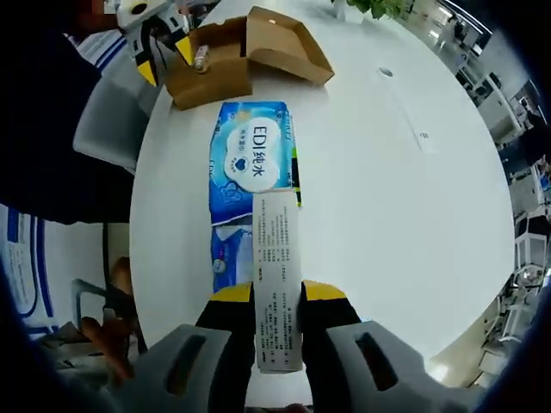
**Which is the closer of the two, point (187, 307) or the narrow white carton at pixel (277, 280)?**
The narrow white carton at pixel (277, 280).

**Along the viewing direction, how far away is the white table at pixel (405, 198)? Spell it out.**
Ten inches.

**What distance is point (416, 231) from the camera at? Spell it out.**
Nine inches.

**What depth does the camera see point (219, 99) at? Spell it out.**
Twelve inches.

